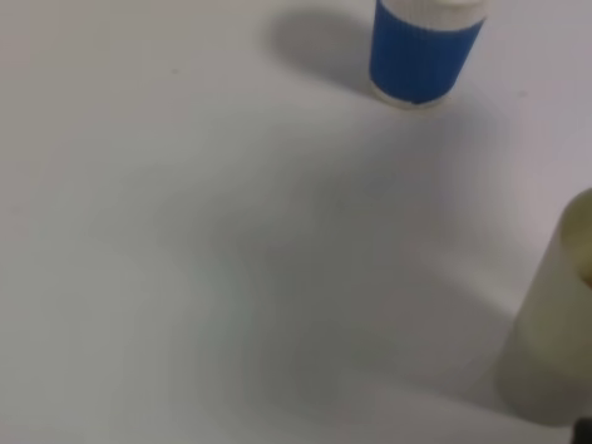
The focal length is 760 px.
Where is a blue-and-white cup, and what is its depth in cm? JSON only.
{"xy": [423, 38], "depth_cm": 43.4}
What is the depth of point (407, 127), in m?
0.481
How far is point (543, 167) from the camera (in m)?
0.456
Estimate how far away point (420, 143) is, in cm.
47.1
